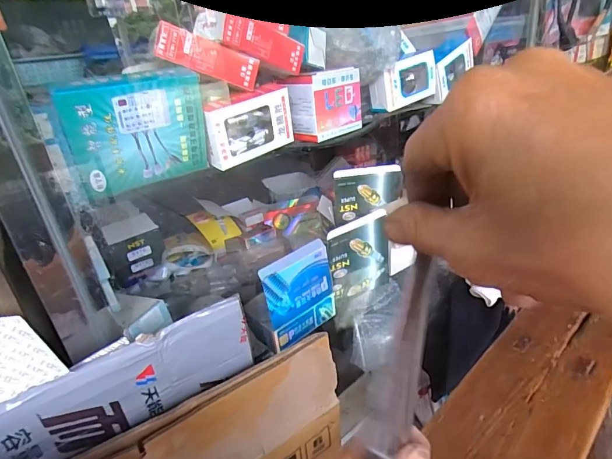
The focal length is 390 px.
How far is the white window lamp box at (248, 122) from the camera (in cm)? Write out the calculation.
Endpoints: (207, 141), (291, 111)
Physical size: about 10.8 cm
Size in the image = sqrt((291 - 207)^2 + (141 - 111)^2) = 89 px
Depth = focal length * physical size / size in the image = 390 * 10.8 / 89 = 47.3 cm
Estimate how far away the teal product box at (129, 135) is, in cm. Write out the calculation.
Endpoints: (60, 142), (203, 113)
Physical size: about 15.1 cm
Size in the image = sqrt((203 - 60)^2 + (142 - 113)^2) = 146 px
Depth = focal length * physical size / size in the image = 390 * 15.1 / 146 = 40.3 cm
